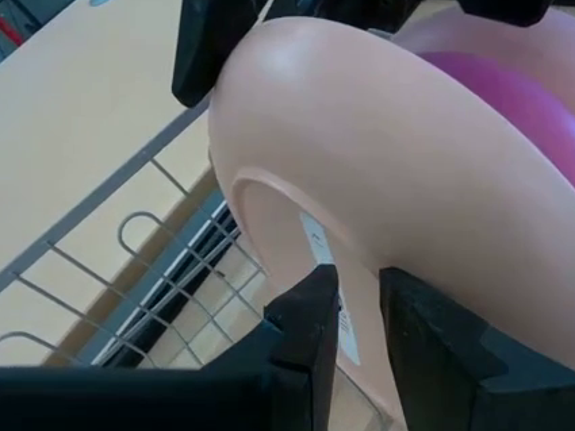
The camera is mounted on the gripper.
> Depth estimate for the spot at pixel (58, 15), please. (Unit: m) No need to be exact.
approximately 0.91 m
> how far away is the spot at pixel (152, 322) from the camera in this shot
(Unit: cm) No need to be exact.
approximately 36 cm
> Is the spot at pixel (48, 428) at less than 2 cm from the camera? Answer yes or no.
no
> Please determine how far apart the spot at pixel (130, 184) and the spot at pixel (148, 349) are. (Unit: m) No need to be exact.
approximately 0.21 m
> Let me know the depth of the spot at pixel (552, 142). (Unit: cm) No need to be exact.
approximately 13 cm
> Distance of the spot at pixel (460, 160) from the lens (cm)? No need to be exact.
approximately 9 cm
